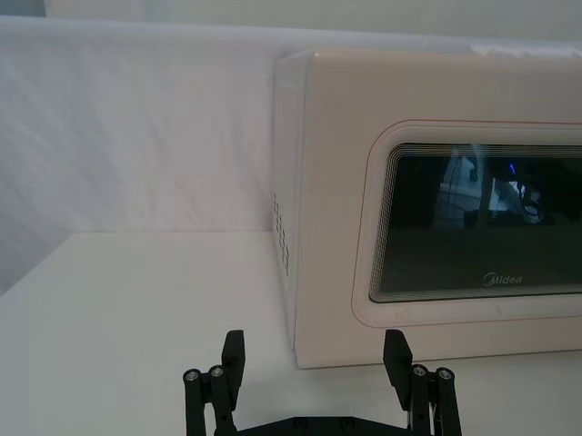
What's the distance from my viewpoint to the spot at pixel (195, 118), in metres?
approx. 0.500 m

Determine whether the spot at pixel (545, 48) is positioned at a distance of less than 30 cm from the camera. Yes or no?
no

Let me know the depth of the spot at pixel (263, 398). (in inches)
approx. 11.2 in

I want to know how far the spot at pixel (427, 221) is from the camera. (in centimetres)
approx. 25.8 cm

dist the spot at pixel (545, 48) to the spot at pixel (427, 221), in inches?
approx. 17.7 in

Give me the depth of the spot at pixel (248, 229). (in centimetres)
approx. 57.6 cm

